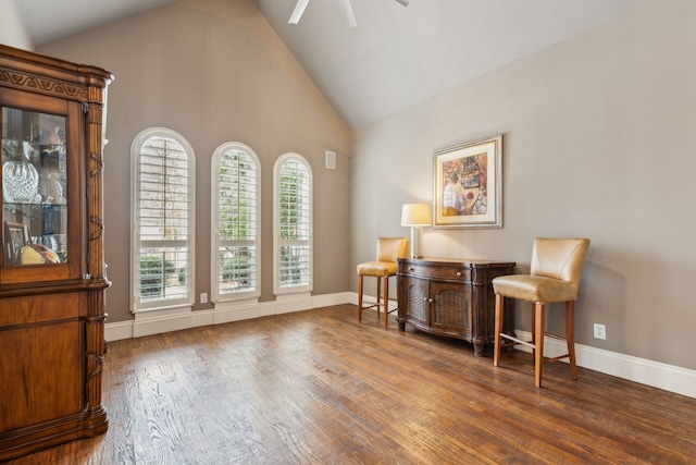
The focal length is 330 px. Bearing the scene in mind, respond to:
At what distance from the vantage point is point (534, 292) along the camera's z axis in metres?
2.39

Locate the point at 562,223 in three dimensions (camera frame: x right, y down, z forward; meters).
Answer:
(1.89, -0.08, 2.88)

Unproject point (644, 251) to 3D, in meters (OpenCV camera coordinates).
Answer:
(2.21, 0.14, 2.44)

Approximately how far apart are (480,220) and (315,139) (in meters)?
2.77

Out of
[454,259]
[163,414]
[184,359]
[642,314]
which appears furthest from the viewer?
[454,259]

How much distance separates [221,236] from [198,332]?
1.16m

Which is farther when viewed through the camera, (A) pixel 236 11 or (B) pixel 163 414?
(A) pixel 236 11

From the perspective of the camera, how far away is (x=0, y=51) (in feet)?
5.09

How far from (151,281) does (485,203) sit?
3749mm

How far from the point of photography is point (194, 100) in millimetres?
3963

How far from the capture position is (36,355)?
66.1 inches

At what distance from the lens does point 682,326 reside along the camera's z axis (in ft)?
7.50

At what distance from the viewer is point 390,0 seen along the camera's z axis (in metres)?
3.44

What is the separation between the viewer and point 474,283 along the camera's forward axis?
9.86 ft

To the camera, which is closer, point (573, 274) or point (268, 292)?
point (573, 274)

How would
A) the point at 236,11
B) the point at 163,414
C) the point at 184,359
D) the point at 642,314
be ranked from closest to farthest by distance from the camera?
the point at 163,414, the point at 642,314, the point at 184,359, the point at 236,11

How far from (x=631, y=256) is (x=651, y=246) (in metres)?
0.14

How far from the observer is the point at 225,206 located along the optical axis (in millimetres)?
4164

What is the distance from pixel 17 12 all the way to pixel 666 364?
5.50 meters

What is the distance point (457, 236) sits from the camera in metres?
3.79

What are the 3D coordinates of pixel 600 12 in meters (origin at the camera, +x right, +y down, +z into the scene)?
(2.02, -1.75, 2.61)

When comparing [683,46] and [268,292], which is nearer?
[683,46]

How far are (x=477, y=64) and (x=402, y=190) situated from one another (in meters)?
1.70
